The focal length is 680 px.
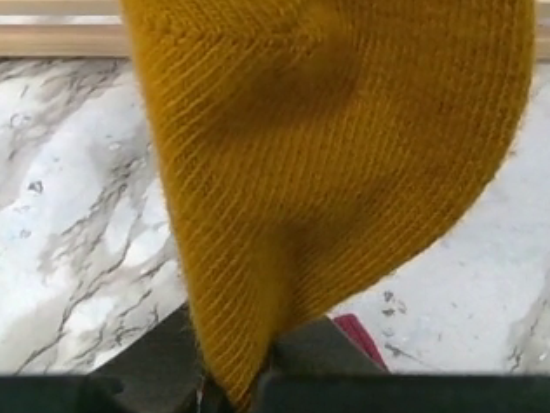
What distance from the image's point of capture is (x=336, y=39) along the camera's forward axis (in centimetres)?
7.5

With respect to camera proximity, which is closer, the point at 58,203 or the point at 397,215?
the point at 397,215

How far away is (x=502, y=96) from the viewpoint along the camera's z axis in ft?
0.240

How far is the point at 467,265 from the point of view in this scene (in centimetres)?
29.5

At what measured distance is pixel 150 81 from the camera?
75 mm

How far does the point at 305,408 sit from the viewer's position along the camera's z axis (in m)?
0.033

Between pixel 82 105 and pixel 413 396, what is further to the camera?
pixel 82 105

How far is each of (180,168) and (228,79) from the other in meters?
0.012

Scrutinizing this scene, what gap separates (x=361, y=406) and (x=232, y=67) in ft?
0.159

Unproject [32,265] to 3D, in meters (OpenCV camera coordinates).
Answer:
(-0.104, 0.025, 0.297)

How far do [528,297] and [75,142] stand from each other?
221 mm

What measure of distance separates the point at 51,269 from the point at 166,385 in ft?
0.774

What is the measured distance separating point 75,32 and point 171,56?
0.997 feet

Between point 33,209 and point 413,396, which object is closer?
point 413,396

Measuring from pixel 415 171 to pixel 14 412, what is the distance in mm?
58

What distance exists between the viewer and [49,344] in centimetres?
27.7

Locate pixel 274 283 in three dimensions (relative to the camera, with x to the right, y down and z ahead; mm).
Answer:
(0, 10, 88)

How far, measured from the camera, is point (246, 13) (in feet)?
0.236

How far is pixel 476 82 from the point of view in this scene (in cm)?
7.3

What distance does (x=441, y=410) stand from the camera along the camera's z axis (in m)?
0.033

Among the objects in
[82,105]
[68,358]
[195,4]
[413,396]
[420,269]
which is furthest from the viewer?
[82,105]

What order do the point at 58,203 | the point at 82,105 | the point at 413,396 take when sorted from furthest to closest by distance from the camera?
the point at 82,105 → the point at 58,203 → the point at 413,396

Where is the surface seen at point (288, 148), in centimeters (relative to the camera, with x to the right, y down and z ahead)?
(0.2, -0.7, 8.0)
